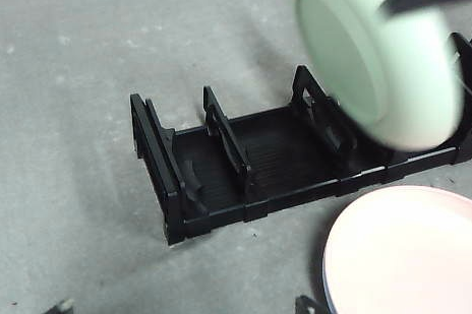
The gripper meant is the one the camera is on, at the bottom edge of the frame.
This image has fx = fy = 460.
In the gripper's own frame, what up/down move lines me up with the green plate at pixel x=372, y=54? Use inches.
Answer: 2.2 in up
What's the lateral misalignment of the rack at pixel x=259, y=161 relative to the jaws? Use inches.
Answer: 2.9 in right
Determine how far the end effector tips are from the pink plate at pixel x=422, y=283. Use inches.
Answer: 13.7 in
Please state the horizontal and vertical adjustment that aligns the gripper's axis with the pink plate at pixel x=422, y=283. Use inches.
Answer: 8.0 in right; 5.4 in down
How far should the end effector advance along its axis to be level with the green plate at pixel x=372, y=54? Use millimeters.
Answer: 183 mm
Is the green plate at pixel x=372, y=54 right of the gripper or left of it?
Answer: right
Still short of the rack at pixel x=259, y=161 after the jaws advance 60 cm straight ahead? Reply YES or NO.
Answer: NO
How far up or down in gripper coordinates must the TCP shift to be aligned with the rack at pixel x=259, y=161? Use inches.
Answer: 2.1 in down
